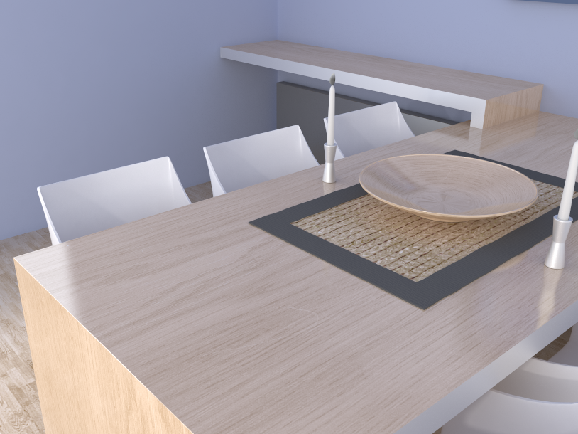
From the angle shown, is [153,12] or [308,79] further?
[308,79]

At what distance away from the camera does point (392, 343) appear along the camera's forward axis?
1.23 meters

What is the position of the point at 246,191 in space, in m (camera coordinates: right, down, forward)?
(-0.13, -0.08, 1.96)

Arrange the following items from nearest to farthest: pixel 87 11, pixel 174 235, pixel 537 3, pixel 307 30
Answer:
1. pixel 174 235
2. pixel 537 3
3. pixel 87 11
4. pixel 307 30

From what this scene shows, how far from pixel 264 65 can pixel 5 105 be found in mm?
1383

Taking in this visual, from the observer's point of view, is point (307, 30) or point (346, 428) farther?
point (307, 30)

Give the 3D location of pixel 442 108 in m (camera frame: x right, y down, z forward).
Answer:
(0.79, -0.56, 3.28)

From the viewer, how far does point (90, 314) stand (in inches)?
51.6

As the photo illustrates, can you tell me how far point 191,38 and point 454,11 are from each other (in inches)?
58.6

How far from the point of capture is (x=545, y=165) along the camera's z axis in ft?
7.22

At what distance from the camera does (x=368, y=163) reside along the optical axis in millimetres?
2211

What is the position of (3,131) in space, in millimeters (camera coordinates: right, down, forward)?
(-1423, -426, 3090)

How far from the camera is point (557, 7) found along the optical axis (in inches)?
107

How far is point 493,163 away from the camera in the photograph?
196 cm

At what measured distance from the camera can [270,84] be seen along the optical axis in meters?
4.16

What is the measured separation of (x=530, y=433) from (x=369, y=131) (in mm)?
1674

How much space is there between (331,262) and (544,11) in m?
1.87

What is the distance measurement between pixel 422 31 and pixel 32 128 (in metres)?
2.06

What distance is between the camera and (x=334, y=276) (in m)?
1.47

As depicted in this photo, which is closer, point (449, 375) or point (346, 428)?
point (346, 428)

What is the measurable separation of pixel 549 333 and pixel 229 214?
0.89 metres

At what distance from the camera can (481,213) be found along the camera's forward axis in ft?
5.72

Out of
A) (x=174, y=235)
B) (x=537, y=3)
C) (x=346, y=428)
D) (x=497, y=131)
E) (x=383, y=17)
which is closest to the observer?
(x=346, y=428)
